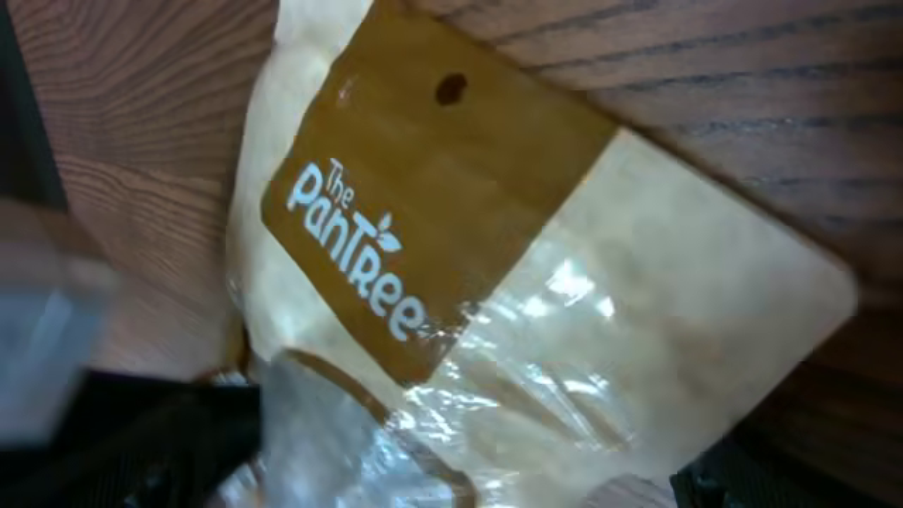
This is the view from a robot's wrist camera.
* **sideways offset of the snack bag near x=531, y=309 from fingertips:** 1.7 cm to the right
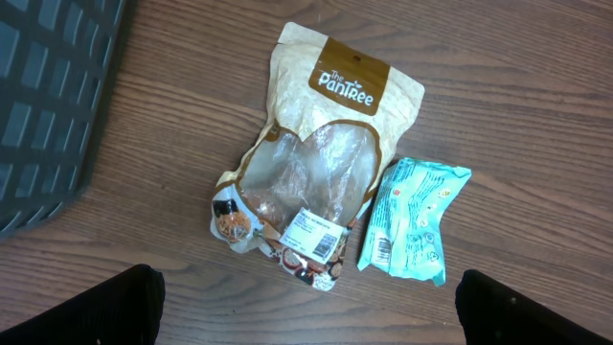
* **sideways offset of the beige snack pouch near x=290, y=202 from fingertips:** 1.4 cm to the left
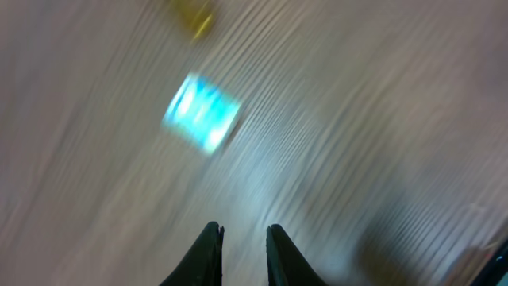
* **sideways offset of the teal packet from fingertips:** 6.0 cm to the left
